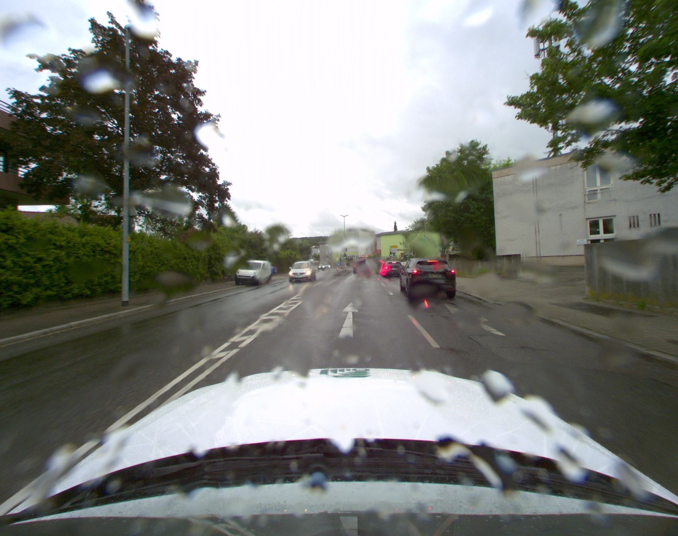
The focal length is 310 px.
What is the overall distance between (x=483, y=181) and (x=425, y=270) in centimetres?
2442

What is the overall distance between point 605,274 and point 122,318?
14.4 m

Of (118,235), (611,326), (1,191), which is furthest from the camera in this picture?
(1,191)

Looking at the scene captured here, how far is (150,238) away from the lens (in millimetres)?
15153

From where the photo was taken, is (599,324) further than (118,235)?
No

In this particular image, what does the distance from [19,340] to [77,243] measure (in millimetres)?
5063

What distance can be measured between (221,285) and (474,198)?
79.1 feet

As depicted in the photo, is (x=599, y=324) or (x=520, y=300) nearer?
(x=599, y=324)

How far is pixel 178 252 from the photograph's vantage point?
1689cm

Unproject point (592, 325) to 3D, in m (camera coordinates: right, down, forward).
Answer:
(5.34, 1.17, 6.48)

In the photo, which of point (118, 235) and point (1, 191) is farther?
point (1, 191)

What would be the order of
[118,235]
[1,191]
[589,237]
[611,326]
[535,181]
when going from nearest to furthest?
[611,326], [118,235], [1,191], [589,237], [535,181]

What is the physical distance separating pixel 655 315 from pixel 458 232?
31412 mm

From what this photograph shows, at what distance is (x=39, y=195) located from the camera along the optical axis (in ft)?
51.6

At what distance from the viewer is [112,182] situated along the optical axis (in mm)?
14253

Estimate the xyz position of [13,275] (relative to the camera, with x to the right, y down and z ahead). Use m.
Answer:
(-9.30, 0.18, 8.80)

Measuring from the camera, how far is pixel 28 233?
30.5 feet

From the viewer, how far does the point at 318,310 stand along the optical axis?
8.93 m

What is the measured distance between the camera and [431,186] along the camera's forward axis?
118ft

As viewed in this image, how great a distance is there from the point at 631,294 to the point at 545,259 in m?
19.4

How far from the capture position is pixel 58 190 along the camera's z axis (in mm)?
15770

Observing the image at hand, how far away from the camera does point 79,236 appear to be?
11.2m

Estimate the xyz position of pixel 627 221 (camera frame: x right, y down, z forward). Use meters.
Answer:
(20.37, -3.27, 21.39)
